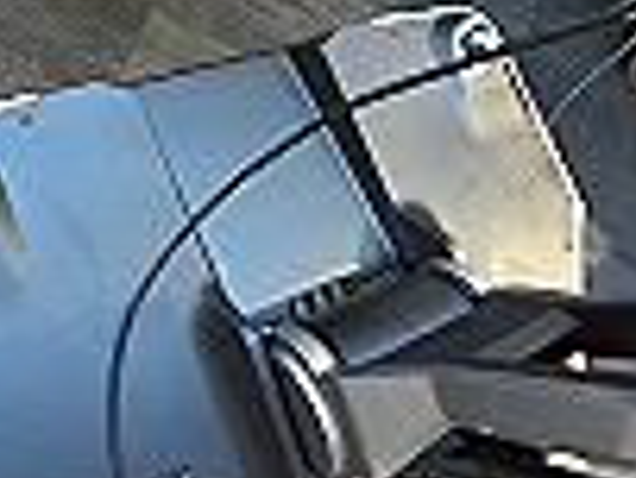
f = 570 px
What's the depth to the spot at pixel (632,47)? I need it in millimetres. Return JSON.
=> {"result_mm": 1142}
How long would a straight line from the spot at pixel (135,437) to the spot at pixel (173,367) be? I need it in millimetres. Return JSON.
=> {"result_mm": 57}
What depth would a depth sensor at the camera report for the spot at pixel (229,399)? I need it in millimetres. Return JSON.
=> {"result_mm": 432}
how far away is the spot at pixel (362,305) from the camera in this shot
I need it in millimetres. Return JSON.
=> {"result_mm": 439}
